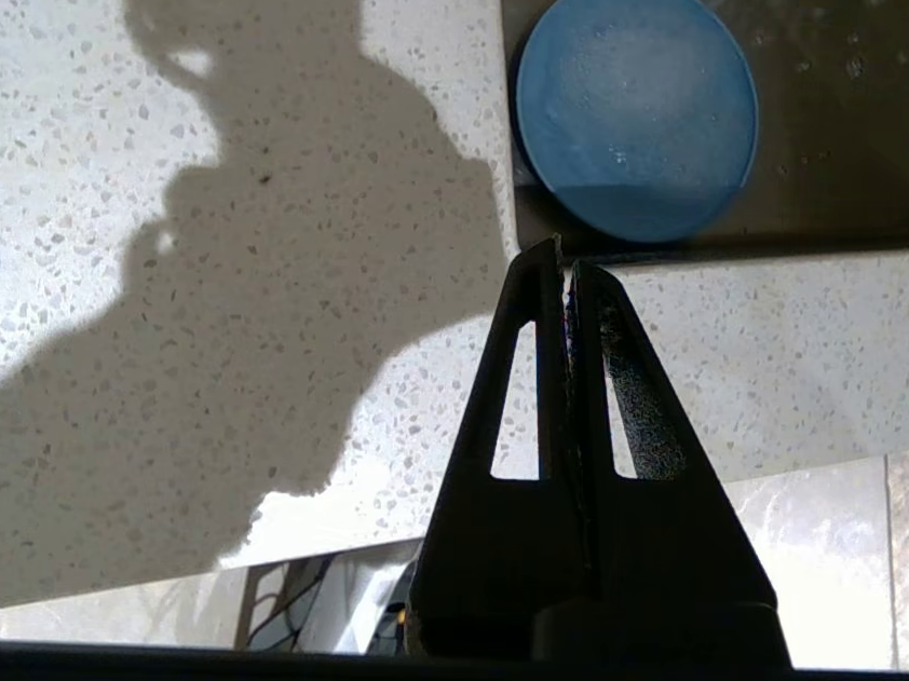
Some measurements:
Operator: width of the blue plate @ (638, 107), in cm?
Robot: 20.0 cm
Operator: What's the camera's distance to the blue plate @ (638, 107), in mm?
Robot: 529 mm
